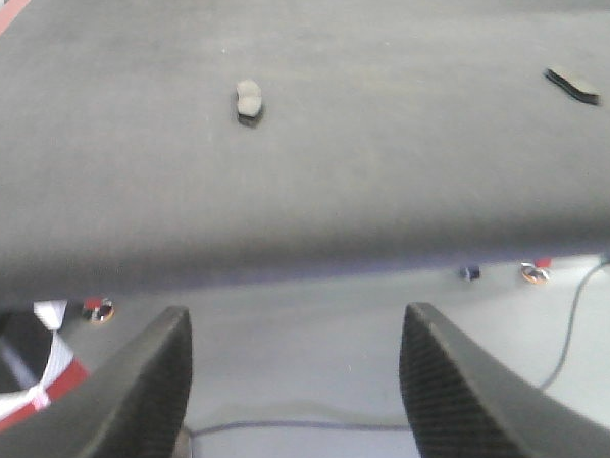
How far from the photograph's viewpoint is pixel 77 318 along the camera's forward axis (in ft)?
4.599

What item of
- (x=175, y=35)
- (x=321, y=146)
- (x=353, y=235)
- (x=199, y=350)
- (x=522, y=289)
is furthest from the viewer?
(x=522, y=289)

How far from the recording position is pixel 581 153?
0.611 m

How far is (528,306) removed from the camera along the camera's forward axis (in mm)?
1464

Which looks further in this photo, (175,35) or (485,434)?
(175,35)

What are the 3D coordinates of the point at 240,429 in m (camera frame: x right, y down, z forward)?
(-0.145, 0.449, 1.148)

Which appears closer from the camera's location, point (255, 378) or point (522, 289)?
point (255, 378)

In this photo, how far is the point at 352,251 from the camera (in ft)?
1.668

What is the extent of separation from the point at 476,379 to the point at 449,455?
0.018 m

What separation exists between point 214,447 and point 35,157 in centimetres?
79.5

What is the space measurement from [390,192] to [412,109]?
0.615ft

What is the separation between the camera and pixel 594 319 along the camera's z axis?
1.434 m

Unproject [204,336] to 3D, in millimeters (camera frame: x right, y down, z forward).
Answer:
(-267, 284, 1347)

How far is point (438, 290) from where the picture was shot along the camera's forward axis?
4.916ft

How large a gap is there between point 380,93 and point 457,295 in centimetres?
92.7

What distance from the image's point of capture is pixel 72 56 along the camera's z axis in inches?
30.72

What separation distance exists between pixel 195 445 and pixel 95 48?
0.838m

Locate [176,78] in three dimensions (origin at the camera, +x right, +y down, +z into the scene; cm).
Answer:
(-18.7, -22.1, 73.1)

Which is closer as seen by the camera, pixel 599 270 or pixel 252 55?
pixel 252 55

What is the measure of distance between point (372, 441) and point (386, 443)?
29 mm

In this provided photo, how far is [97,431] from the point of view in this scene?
69 mm

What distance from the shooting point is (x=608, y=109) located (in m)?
0.695

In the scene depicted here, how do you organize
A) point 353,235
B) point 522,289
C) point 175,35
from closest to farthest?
point 353,235, point 175,35, point 522,289
